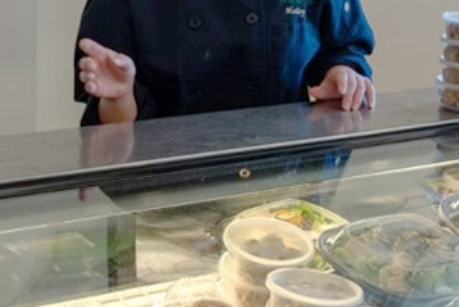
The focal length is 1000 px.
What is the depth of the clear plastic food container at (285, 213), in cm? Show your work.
Opposite edges: (231, 220), (346, 221)
True size ≈ 16.0 cm
Apparent size = √((346 - 231)² + (221 - 220)²) = 115 px
Distance = focal length · true size / apparent size = 1000 · 16.0 / 115 = 139.1 cm
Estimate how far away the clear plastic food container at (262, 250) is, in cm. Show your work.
Opposite edges: (223, 252), (314, 252)
True size ≈ 12.0 cm
Apparent size = 314 - 223 = 91 px
Distance = focal length · true size / apparent size = 1000 · 12.0 / 91 = 131.9 cm
